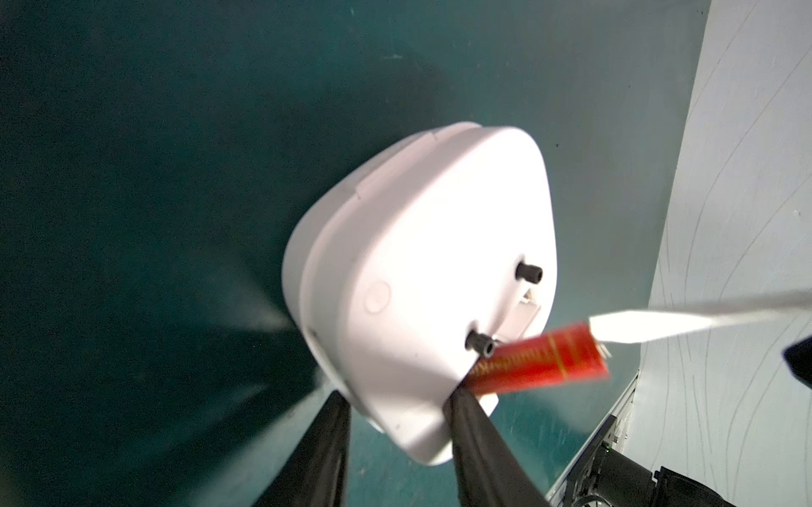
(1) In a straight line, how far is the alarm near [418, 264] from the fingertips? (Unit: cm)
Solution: Looks like 5.1 cm.
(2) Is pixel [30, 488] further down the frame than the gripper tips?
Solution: Yes.
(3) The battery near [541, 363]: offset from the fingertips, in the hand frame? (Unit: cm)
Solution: It's 4.3 cm right, 1.7 cm up and 0.2 cm forward.
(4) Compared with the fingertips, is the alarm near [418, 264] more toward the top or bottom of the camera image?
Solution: The alarm near [418, 264] is nearer the top of the camera image than the fingertips.
